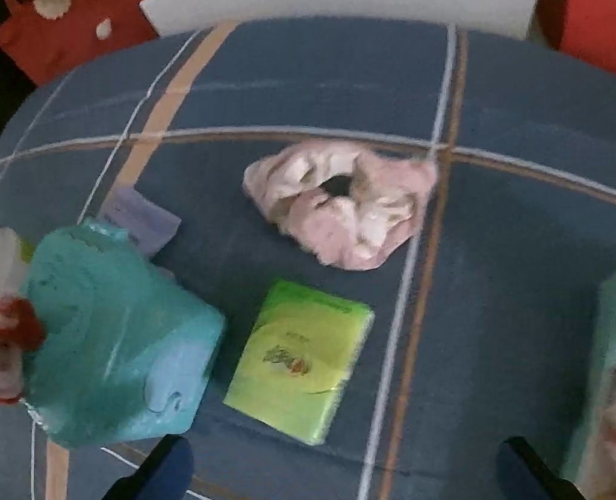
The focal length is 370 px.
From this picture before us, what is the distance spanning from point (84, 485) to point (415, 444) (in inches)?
8.14

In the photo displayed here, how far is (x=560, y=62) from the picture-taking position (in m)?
0.222

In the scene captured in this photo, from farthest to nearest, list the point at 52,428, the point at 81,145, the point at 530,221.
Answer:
the point at 81,145 → the point at 530,221 → the point at 52,428

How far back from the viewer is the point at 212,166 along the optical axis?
9.09 inches

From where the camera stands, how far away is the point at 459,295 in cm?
16.7

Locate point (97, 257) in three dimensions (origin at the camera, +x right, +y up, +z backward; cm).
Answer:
(-7.6, 0.1, -12.0)

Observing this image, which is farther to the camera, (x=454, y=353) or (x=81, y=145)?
(x=81, y=145)

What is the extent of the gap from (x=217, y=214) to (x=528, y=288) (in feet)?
0.574

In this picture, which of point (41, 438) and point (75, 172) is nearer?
point (41, 438)

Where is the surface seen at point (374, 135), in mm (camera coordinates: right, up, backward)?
(38, 70, -214)

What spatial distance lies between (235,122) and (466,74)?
16.2 cm

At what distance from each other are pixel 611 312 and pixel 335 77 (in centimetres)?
22.2

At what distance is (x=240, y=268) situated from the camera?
0.198 m

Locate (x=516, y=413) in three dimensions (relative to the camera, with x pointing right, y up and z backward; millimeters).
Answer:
(96, -71, -138)

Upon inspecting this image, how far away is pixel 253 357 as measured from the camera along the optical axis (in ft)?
0.510

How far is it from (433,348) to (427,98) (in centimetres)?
15.9

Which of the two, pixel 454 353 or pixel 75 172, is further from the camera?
pixel 75 172

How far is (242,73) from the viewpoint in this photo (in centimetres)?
26.7

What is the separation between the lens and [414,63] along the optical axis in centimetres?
23.7

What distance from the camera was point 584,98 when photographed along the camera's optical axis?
20.2cm

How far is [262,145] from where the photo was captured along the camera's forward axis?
228 millimetres

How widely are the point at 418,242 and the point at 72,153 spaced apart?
0.993 feet

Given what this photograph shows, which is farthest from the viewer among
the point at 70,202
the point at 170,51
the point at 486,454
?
the point at 170,51
